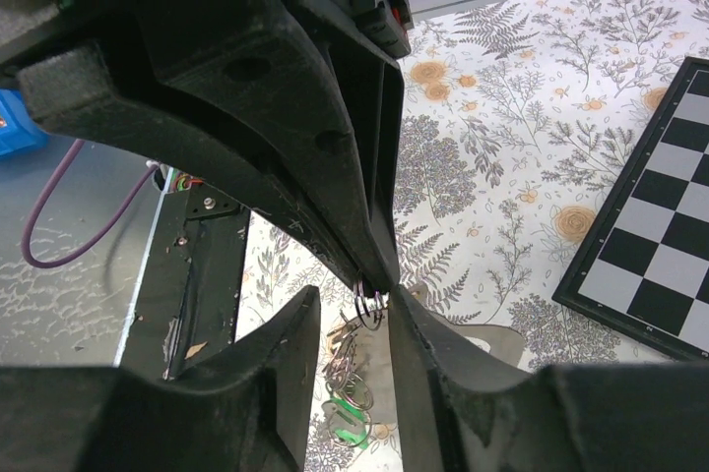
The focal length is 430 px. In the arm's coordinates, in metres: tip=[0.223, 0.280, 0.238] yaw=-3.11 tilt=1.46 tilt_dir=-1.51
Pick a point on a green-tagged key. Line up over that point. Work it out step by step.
Green-tagged key: pixel (347, 426)
Spot straight below the gripper: (353, 293)
Gap right in the picture ~ -0.063 m
Gap up in the picture ~ -0.002 m
Picture right, in the arm's axes = (cos(yaw), sin(yaw)) = (cos(-3.11), sin(-3.11)) = (-1.000, -0.032)
Picture up, in the arm's axes = (-sin(yaw), cos(yaw)) = (0.032, -1.000)
Move = gap right * picture right + gap up * picture up = -0.063 * (-1.000, -0.032) + (-0.002) * (0.032, -1.000) = (0.063, 0.004) m
New position = tip + move = (0.223, 0.280) + (0.063, 0.004) = (0.286, 0.284) m
Distance to move = sqrt(0.063**2 + 0.004**2) = 0.063 m
Lined up before moving (within 0.02 m)? 0.063 >= 0.02, so no
